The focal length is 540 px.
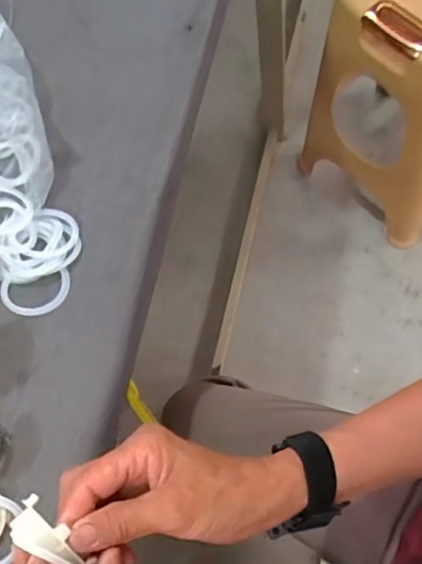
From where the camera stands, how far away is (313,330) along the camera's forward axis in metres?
1.258

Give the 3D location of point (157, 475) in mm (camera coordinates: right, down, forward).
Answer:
(-33, 119, 327)

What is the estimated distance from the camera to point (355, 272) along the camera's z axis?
4.112 feet

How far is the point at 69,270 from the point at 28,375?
3.89 inches

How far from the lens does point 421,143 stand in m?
1.034

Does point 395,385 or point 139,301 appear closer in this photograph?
point 139,301

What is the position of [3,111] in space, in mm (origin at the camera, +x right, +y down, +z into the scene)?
(-187, -153, 552)

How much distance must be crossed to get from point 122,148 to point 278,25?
782 millimetres

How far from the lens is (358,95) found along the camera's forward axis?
1.382 meters

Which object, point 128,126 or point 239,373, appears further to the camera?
point 239,373

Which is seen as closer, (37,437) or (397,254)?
(37,437)

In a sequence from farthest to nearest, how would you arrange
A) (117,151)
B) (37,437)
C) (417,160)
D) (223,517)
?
(417,160), (117,151), (37,437), (223,517)

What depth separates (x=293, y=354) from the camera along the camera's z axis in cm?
126.5

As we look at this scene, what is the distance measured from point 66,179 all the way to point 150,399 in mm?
728

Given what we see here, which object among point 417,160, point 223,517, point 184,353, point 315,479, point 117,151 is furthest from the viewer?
point 184,353

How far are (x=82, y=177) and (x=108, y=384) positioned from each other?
0.671 ft

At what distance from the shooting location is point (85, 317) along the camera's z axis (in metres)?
0.493

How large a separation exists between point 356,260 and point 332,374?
27.4cm

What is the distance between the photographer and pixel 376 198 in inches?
49.17

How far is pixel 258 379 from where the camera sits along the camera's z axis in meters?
1.263

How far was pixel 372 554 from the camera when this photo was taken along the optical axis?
0.467 meters

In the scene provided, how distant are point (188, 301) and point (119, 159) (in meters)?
0.723

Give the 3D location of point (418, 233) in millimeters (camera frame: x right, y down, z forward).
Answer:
(502, -117, 1294)
